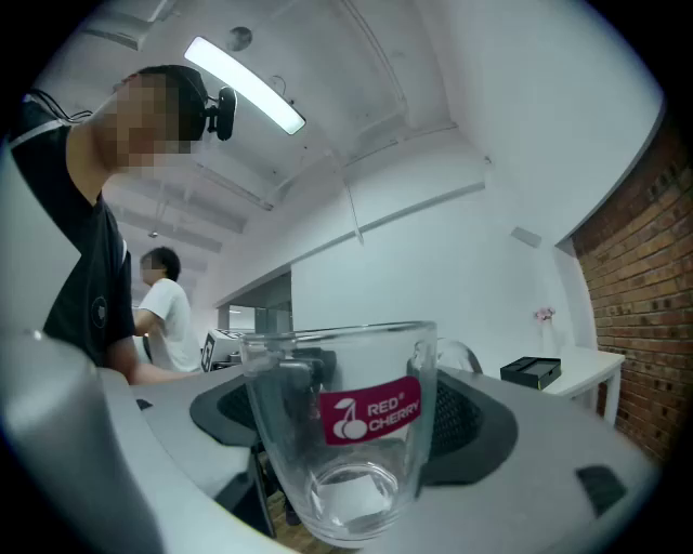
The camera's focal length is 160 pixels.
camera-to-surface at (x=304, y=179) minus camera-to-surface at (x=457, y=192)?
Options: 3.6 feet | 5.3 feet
3.6 feet
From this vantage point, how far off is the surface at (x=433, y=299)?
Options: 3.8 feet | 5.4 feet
3.8 feet
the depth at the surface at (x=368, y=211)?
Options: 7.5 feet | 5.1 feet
5.1 feet
